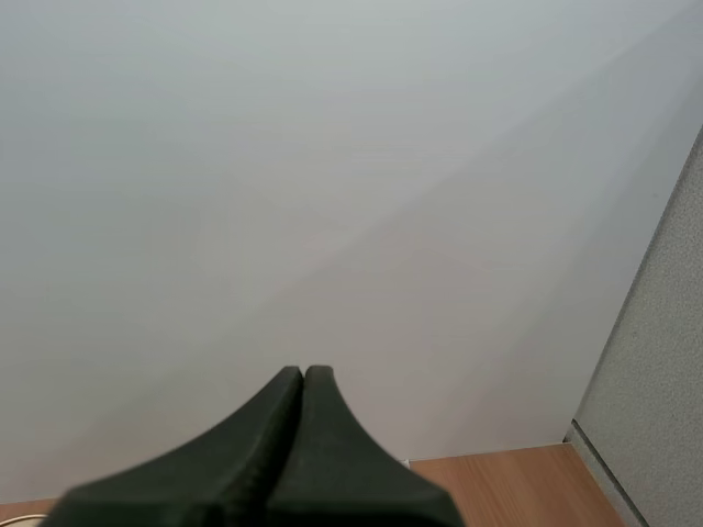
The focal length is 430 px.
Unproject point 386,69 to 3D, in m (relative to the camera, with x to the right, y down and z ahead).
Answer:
(0.026, -0.160, 0.342)

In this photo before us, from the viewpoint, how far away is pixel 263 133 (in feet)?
1.166

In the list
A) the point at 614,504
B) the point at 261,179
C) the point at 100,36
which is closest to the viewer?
the point at 100,36

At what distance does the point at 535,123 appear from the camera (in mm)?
384

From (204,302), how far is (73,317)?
0.131 metres

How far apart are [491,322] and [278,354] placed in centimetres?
25.5

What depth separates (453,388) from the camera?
0.564 m

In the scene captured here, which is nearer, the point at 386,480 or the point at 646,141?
the point at 386,480

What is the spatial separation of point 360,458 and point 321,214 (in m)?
0.348

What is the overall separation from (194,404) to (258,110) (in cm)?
35.9

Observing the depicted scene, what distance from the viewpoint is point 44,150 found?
33.9cm

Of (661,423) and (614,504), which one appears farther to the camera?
(614,504)

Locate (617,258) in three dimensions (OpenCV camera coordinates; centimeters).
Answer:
(30.3, -1.1, 48.5)

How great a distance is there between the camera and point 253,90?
1.105ft

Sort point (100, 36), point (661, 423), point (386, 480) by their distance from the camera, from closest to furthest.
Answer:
point (386, 480) → point (100, 36) → point (661, 423)

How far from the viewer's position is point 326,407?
9.0 centimetres

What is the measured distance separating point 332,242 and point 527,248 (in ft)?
0.697

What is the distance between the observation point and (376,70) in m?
0.341

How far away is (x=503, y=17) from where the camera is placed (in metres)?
0.334

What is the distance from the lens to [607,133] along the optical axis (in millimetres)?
400

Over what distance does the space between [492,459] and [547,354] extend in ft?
0.656

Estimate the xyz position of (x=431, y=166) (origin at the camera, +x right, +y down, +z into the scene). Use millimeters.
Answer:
(71, -94, 392)
